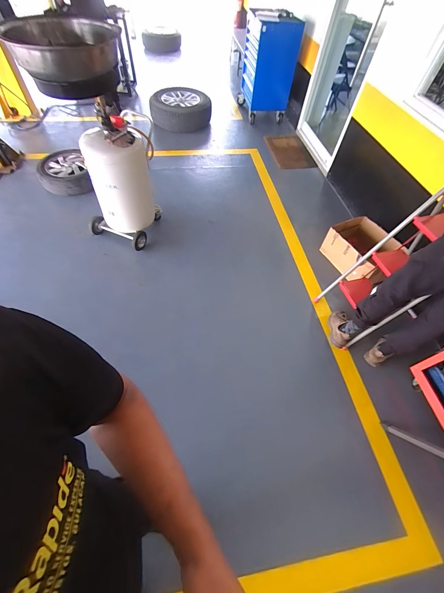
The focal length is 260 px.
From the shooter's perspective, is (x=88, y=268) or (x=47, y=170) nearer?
(x=88, y=268)

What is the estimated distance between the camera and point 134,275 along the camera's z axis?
202.7 centimetres

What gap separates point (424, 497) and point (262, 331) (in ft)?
4.21

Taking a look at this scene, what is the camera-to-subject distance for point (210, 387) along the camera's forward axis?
2.02 meters

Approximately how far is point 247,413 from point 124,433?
1.70 metres

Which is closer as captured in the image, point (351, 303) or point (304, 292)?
point (351, 303)

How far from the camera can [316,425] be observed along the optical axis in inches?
67.76

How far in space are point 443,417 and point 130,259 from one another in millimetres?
2152

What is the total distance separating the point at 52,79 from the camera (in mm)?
1075

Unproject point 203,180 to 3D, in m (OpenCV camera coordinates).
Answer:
(-0.184, -1.177, 2.597)

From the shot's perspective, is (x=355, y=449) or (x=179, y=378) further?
(x=179, y=378)

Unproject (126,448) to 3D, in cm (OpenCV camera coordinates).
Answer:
(-12.9, 20.4, 36.5)

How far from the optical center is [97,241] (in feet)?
6.79

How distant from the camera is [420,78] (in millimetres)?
1547

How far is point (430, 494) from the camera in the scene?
1436 mm

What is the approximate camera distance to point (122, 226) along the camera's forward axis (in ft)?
6.38

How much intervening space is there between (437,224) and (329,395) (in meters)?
1.15

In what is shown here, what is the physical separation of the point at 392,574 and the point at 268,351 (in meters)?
1.21

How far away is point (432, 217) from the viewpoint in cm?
134.4

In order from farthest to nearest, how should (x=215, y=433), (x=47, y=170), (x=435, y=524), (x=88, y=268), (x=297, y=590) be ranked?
(x=47, y=170) > (x=88, y=268) > (x=215, y=433) > (x=435, y=524) > (x=297, y=590)

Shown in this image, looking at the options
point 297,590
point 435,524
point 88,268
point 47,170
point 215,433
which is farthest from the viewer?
point 47,170

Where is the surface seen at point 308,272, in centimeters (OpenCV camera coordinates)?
(67.6, -19.2, 205.3)

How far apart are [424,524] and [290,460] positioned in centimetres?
64.2
